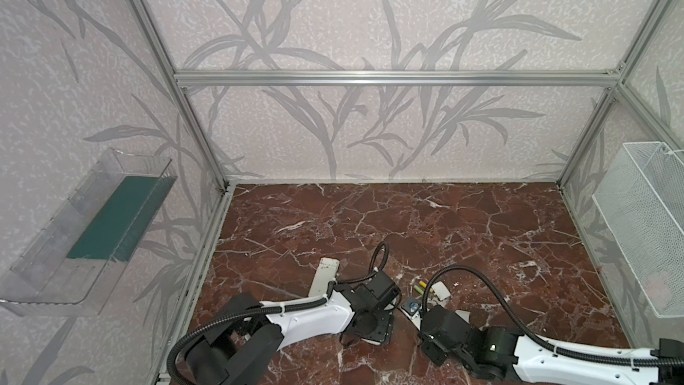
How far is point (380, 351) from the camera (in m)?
0.881
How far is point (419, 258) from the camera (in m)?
1.059
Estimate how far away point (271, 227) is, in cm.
112.7
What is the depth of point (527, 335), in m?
0.568
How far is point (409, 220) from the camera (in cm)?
114.3
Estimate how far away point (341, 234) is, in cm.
111.0
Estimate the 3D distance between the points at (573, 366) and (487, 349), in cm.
13.0
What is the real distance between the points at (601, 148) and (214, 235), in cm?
123.2
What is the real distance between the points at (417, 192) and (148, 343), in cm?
87.8
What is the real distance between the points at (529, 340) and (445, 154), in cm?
76.5
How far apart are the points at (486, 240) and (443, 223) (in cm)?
14.0
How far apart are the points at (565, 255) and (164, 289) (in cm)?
113.8
